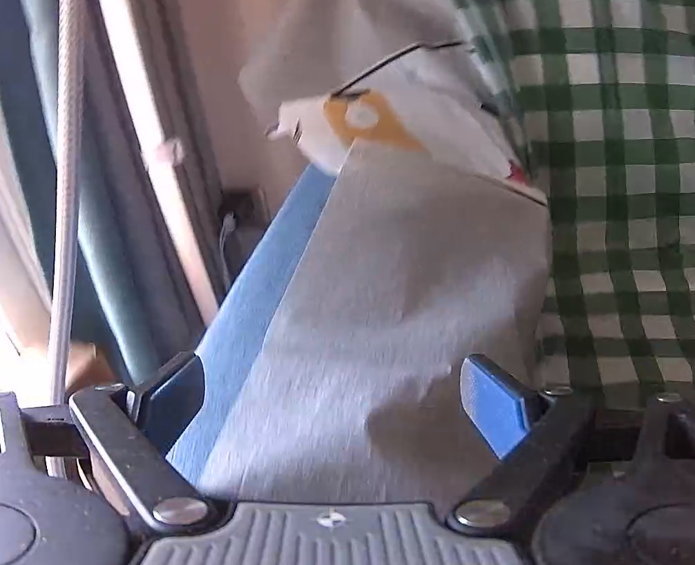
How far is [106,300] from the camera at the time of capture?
0.672m

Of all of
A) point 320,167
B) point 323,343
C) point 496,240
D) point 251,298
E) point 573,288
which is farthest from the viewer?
point 573,288

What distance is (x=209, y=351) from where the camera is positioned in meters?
0.249

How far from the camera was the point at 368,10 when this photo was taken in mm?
485

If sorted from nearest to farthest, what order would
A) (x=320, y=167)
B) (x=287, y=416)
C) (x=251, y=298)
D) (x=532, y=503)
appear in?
1. (x=532, y=503)
2. (x=287, y=416)
3. (x=251, y=298)
4. (x=320, y=167)

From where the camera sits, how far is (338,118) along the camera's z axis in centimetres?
44.6

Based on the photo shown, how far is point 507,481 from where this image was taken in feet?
0.230

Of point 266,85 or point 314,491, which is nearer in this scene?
point 314,491

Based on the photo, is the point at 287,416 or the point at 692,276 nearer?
the point at 287,416

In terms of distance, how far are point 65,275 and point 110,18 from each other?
289 millimetres

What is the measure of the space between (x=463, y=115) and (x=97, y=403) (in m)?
0.430

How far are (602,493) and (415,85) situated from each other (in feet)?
1.548

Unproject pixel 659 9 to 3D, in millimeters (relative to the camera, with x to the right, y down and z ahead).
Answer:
(327, -273, 404)

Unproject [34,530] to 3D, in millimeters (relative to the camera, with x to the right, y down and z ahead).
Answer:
(-40, 33, 52)

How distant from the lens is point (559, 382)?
403mm

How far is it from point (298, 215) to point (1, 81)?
19.40 inches

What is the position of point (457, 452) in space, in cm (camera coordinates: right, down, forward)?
(4.5, 7.0, 20.0)

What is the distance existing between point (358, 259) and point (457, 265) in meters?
0.058

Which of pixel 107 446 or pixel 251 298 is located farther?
pixel 251 298

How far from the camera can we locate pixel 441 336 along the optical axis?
0.800 feet

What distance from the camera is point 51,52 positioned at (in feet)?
1.539

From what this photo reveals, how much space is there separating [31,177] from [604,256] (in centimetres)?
71.6

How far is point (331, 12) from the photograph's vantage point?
0.491 meters
